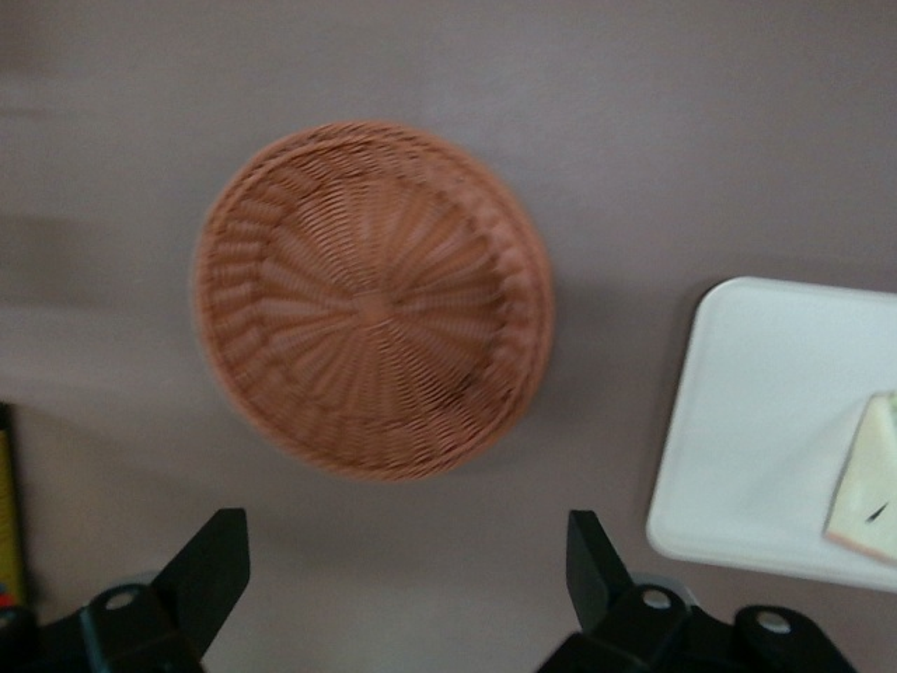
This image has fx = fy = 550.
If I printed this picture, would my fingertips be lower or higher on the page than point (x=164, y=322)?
Lower.

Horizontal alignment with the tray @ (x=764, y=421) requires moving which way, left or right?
Right.

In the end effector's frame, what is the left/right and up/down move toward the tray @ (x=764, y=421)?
0.287 m to the right; 0.066 m down.

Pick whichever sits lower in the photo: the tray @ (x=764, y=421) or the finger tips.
The finger tips.

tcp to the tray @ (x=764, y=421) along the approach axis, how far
~0.300 m.

